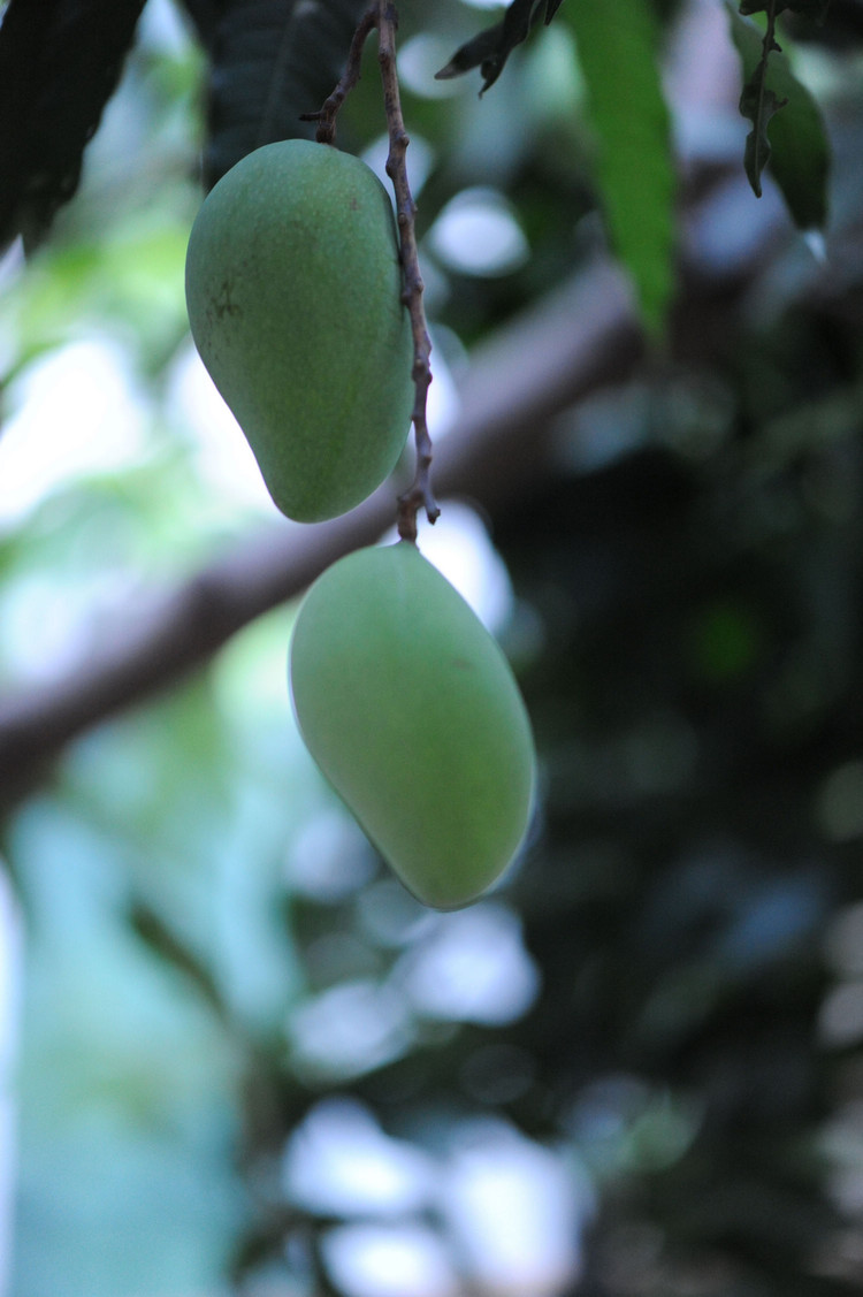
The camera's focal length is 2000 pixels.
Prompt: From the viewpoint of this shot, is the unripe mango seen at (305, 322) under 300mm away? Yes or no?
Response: No

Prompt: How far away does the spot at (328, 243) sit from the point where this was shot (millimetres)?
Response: Roughly 536mm.

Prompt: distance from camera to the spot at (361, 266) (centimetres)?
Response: Roughly 54cm from the viewpoint.

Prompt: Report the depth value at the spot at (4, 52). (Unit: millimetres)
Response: About 664mm.

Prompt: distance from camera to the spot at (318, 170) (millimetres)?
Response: That's 540mm.

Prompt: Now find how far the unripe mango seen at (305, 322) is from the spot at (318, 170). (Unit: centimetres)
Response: It's about 4cm.

